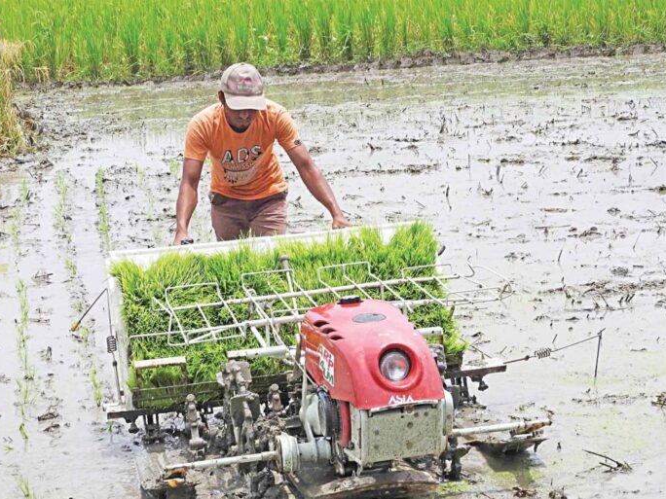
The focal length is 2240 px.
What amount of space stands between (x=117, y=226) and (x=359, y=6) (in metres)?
13.4

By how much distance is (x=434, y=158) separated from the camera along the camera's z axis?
20161 mm

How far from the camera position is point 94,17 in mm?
30811

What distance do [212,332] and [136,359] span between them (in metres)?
0.81

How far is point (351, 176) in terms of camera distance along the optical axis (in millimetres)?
19199

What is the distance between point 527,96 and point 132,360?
15851 mm

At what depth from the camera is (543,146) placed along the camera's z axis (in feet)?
66.9

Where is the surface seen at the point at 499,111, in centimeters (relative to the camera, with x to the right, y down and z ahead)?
(176, -146, 2372)

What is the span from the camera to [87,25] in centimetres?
2999

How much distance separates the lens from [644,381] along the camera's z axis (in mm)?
10664

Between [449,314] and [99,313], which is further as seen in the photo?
[99,313]

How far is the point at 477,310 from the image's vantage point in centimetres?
1290

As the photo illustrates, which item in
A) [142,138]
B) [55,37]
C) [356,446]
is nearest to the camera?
[356,446]

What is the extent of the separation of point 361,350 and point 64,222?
403 inches

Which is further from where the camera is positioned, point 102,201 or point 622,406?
point 102,201

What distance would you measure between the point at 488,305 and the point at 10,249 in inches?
179

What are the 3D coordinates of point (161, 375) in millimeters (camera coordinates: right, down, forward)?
(-715, 527, 9344)

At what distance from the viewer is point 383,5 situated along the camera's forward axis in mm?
30111

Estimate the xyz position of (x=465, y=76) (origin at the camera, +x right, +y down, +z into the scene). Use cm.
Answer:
(166, -216, 2802)

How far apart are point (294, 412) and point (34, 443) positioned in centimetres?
186

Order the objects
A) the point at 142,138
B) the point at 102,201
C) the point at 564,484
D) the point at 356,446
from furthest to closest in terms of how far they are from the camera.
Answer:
the point at 142,138, the point at 102,201, the point at 564,484, the point at 356,446

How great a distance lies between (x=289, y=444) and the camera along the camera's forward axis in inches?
306

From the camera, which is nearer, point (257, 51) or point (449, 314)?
point (449, 314)
